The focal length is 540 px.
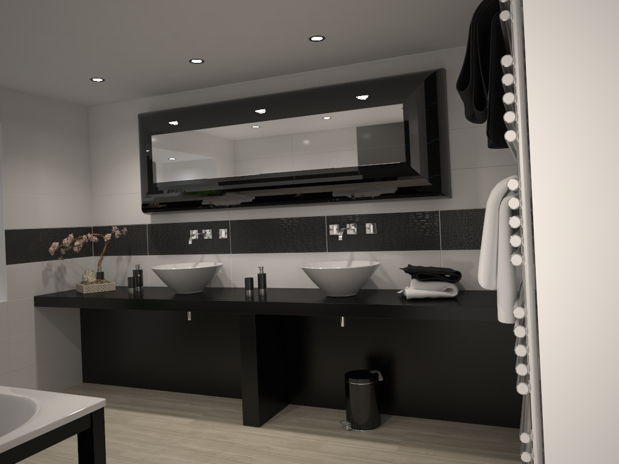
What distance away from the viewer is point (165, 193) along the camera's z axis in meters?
4.39

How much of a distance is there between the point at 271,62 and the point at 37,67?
1.63m

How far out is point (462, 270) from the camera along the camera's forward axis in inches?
146

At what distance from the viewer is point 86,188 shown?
4.99 meters

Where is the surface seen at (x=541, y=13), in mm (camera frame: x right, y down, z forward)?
(314, -272, 726)

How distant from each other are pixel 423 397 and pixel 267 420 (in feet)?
3.54

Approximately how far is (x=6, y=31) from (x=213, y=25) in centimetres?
117

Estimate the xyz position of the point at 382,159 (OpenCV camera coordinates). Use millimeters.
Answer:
(500, -372, 3650)

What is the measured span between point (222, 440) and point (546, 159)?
126 inches

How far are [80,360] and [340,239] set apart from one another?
9.05ft

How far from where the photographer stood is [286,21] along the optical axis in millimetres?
3096

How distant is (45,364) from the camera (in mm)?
4493

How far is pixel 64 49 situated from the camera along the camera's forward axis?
341 cm

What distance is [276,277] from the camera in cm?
427

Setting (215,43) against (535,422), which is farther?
(215,43)

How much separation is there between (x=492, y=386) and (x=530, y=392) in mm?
2709

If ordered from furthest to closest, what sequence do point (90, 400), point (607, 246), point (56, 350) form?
point (56, 350), point (90, 400), point (607, 246)

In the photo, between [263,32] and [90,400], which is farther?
[263,32]

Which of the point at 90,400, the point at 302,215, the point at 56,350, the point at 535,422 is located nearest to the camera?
the point at 535,422

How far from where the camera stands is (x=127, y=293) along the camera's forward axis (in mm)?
4308

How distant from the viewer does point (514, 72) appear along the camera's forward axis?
0.99 meters

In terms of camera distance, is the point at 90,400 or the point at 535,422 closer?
the point at 535,422

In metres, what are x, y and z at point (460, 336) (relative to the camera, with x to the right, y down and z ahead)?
(1.00, 0.80, 3.53)
